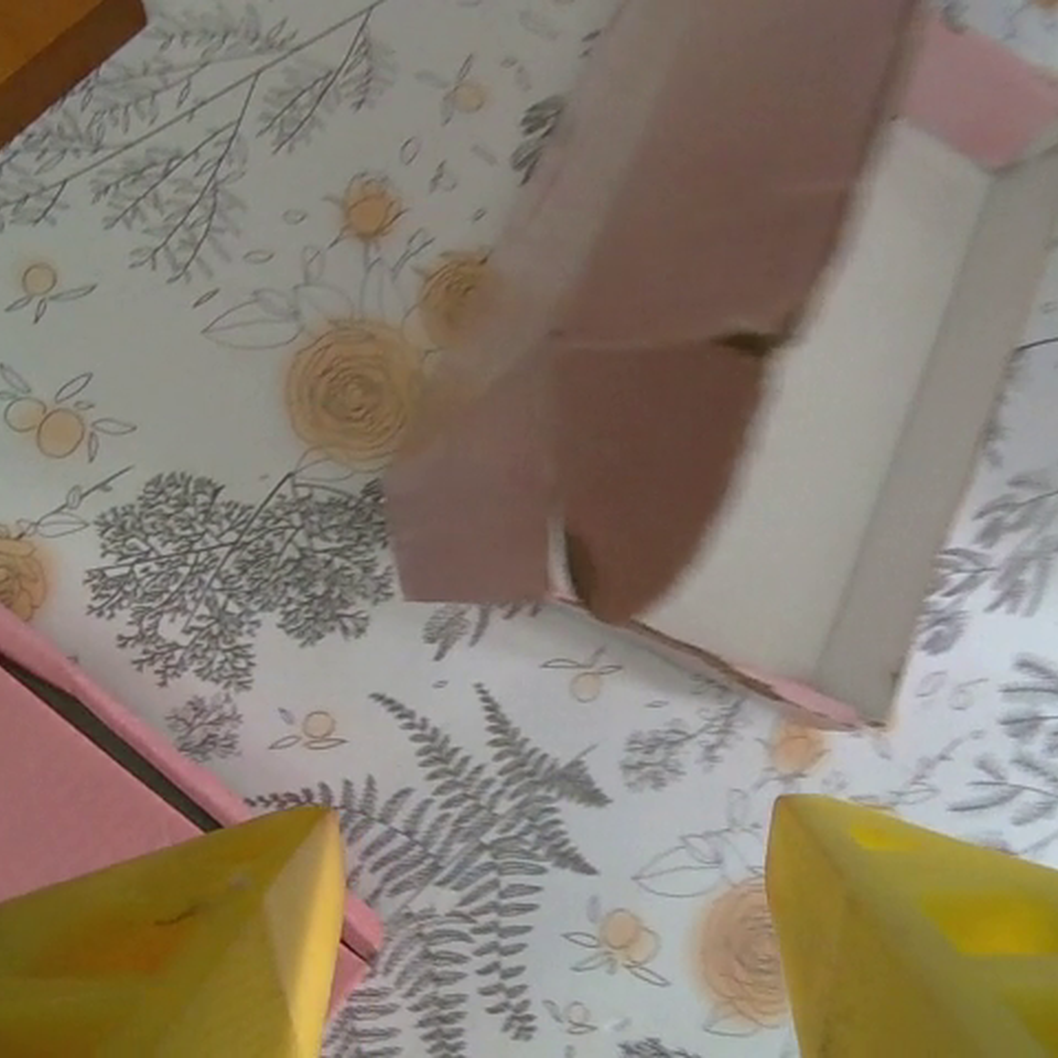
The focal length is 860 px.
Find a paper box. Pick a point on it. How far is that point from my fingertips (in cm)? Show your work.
Where the fingertips would meet: at (557, 844), depth ≈ 9.4 cm
Paper box: at (717, 391), depth ≈ 6.7 cm
Ahead = object depth - fingertip depth = 6.7 - 9.4 = -2.7 cm
Right of the fingertips ≈ 1.2 cm
Down from the fingertips ≈ -4.5 cm
Total distance = sqrt(ahead^2 + right^2 + down^2) = sqrt((-2.7)^2 + 1.2^2 + (-4.5)^2) = 5.4 cm
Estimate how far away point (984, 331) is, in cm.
28.1
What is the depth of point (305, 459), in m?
0.236
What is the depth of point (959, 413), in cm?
27.6
